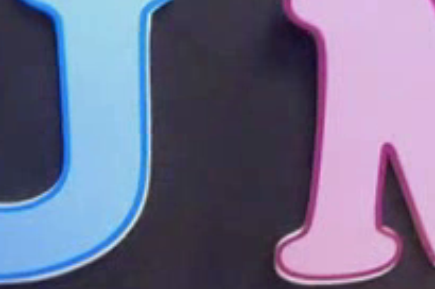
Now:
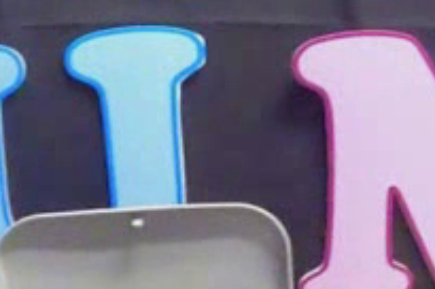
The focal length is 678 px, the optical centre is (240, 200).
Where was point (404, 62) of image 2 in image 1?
[409, 3]
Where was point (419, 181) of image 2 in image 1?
[415, 138]
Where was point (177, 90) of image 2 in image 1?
[147, 21]
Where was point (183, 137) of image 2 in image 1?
[151, 75]
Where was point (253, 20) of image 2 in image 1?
out of view
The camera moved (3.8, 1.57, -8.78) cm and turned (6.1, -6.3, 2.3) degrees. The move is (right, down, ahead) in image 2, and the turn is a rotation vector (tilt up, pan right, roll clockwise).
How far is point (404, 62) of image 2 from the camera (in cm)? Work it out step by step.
In image 1: (409, 3)
Lens distortion: too large to triangulate
Depth ~ 63.7 cm
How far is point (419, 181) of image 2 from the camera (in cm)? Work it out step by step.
In image 1: (415, 138)
Lens distortion: too large to triangulate
Depth ~ 65.7 cm
